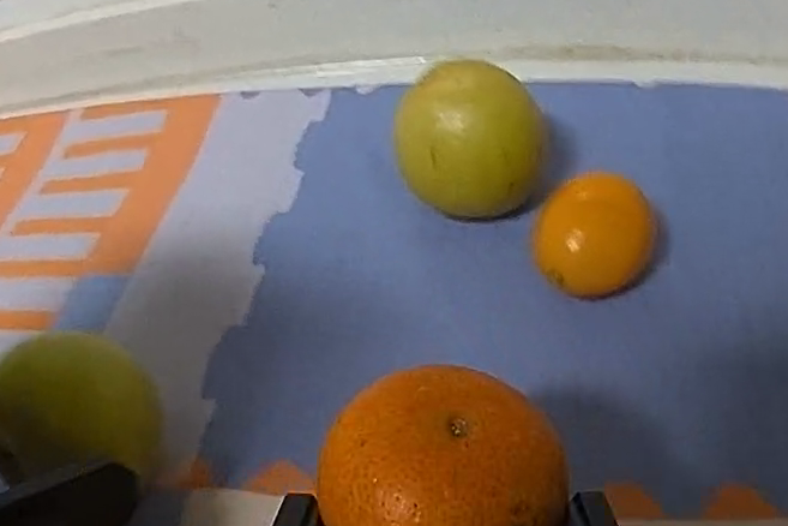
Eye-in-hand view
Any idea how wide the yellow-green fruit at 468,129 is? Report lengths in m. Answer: about 0.045 meters
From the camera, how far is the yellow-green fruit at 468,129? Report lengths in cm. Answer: about 21.0 centimeters
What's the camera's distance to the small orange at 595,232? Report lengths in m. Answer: about 0.194 meters
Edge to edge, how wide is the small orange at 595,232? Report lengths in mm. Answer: about 34 millimeters
